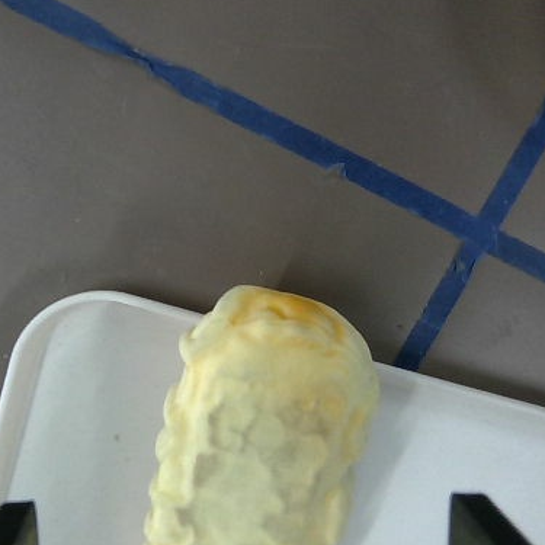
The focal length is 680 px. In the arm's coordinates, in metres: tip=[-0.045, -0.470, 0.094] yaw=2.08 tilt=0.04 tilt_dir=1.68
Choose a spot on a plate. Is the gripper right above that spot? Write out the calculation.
Plate: pixel (93, 366)
Where the gripper would land: (220, 426)
Gap right in the picture ≈ -0.044 m
Gap up in the picture ≈ 0.009 m
Picture right, in the arm's axes = (cos(yaw), sin(yaw)) = (cos(2.08), sin(2.08)) = (-0.487, 0.873)
Picture up, in the arm's axes = (-sin(yaw), cos(yaw)) = (-0.873, -0.487)
Move = gap right × picture right + gap up × picture up = -0.044 × (-0.487, 0.873) + 0.009 × (-0.873, -0.487) = (0.014, -0.043) m
New position = tip + move = (-0.045, -0.470) + (0.014, -0.043) = (-0.031, -0.513) m
Distance to move = √(0.014² + (-0.043)²) = 0.045 m
Lined up (within 0.02 m)? 0.045 ≥ 0.02, so no
